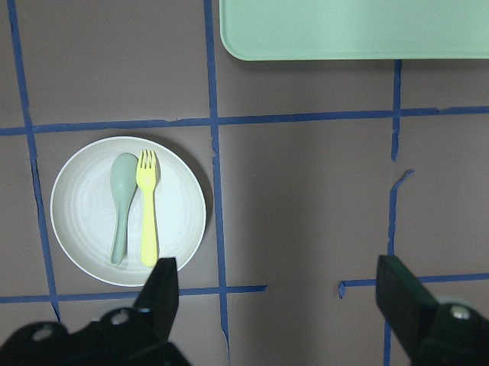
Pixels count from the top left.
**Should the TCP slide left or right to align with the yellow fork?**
left

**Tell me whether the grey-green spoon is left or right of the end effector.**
left

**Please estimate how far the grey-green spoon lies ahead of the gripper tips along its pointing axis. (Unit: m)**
around 0.31 metres

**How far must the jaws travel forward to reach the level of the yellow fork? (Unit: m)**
around 0.31 metres

